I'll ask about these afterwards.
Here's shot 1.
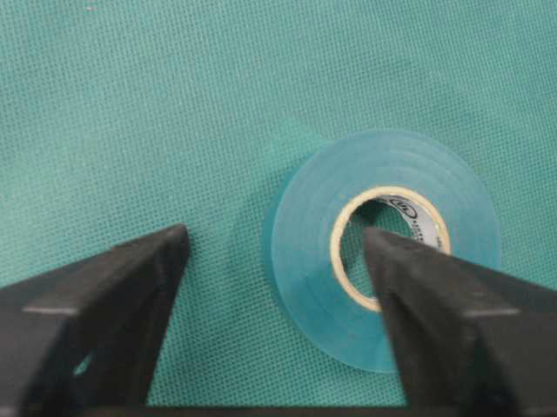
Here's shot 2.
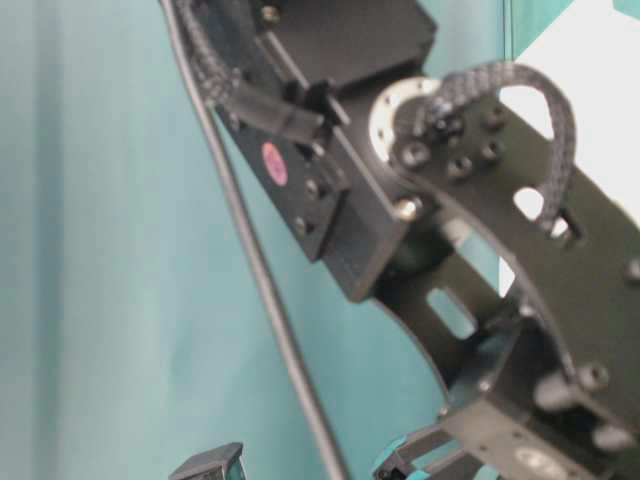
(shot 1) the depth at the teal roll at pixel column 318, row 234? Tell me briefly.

It's about 14.9 cm away.

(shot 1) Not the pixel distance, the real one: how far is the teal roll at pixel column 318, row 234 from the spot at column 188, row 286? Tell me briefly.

I get 4.3 cm.

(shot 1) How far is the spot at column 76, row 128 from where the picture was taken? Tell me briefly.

That's 15.9 cm.

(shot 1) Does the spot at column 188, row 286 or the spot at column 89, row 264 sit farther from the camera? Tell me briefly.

The spot at column 188, row 286 is further away.

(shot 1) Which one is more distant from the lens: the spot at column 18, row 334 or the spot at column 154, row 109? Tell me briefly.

The spot at column 154, row 109 is the farther one.

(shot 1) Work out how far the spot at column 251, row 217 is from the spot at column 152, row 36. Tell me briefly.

Somewhere around 6.0 cm.

